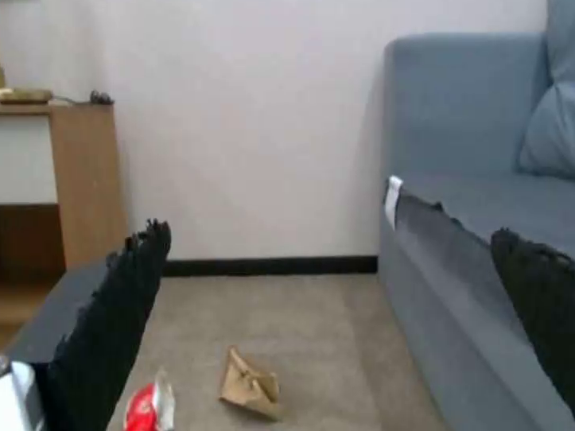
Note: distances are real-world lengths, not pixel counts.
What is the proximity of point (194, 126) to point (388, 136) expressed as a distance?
0.613 meters

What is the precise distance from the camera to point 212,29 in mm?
1225

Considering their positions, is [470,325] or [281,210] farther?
[281,210]

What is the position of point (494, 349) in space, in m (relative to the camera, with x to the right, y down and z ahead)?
(0.271, 0.132, 0.493)

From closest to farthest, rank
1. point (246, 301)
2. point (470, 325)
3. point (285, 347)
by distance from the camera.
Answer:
1. point (470, 325)
2. point (285, 347)
3. point (246, 301)

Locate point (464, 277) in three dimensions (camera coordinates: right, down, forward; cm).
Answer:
(27.2, 7.2, 58.2)

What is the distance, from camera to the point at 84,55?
123.1 cm

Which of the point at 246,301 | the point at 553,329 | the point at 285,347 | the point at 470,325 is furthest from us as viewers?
the point at 246,301

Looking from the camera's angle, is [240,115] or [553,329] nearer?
[553,329]

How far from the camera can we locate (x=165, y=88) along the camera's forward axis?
124.8 centimetres

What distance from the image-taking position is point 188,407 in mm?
774

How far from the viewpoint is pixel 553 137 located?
38.10 inches

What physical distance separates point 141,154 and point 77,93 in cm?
23.5

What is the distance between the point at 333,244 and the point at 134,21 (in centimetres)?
82.4

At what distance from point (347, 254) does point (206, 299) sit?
1.598 feet

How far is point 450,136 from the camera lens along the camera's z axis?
110.4cm

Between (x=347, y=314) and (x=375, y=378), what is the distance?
0.255 m

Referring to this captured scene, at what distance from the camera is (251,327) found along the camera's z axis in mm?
1038

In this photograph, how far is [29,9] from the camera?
3.972 ft

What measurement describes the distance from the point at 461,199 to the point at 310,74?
65.6cm

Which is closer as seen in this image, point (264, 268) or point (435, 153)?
point (435, 153)

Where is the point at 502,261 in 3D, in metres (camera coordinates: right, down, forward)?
(0.064, 0.010, 0.112)

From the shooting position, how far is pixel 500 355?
18.75 inches
